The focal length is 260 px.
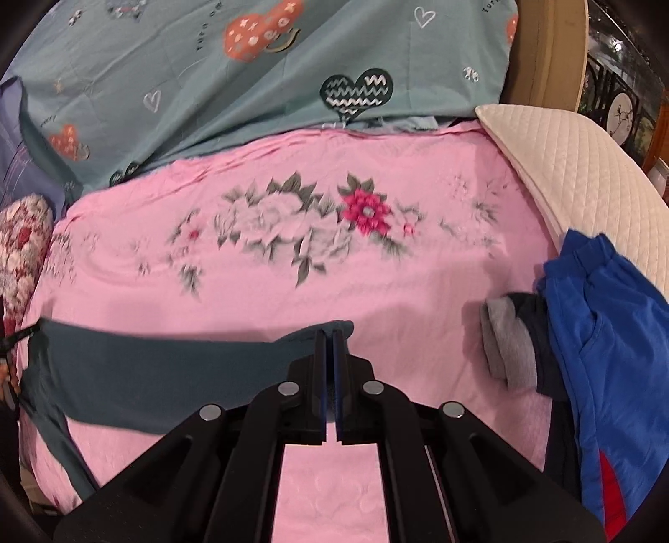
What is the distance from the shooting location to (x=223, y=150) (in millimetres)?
437

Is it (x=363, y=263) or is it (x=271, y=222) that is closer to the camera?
(x=363, y=263)

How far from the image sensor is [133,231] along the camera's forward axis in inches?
14.82

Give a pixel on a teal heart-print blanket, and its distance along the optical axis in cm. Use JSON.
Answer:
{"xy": [251, 84], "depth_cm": 37.9}

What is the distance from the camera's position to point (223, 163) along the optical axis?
0.42 m

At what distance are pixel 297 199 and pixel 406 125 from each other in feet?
0.90

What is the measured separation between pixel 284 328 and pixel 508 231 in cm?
35.1

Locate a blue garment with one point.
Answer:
(606, 334)

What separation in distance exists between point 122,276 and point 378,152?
0.48m

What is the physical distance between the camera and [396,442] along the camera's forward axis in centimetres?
5.4

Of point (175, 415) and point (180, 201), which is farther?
point (180, 201)

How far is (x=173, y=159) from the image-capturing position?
1.446 ft

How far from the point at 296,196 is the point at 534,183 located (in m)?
0.37

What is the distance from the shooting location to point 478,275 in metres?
0.29

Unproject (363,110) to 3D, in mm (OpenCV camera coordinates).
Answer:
(64, -314, 424)

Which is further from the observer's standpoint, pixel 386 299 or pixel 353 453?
pixel 386 299

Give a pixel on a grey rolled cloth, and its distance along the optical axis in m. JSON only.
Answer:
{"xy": [506, 347], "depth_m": 0.205}

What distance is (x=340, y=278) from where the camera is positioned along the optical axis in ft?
0.95

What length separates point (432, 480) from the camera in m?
0.04

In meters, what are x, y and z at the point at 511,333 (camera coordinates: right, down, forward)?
(0.183, 0.062, 0.208)

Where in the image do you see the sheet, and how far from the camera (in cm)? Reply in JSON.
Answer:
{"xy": [293, 288], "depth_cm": 28.4}
